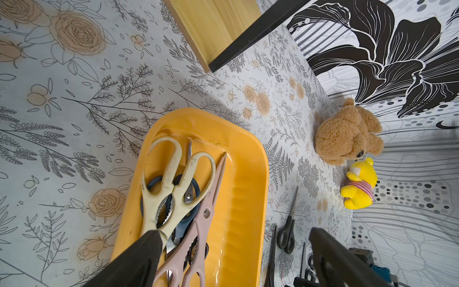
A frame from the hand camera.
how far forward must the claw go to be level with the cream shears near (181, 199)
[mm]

74 mm

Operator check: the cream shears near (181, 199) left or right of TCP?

Left

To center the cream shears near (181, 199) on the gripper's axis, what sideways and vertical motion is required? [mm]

57 mm left, 46 mm down

